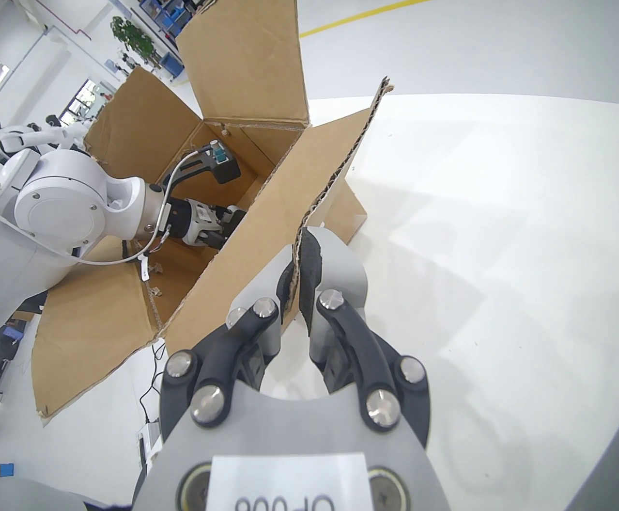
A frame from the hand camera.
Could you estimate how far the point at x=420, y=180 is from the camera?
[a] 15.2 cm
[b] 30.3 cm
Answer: b
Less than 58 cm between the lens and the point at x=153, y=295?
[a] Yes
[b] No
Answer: a
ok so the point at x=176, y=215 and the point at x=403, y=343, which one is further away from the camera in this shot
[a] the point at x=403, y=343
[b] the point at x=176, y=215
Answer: b
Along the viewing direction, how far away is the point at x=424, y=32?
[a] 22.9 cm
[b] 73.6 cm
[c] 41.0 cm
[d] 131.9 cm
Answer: d
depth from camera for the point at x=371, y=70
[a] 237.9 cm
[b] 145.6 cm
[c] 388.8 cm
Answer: b
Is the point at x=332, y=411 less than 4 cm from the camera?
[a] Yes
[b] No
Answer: b
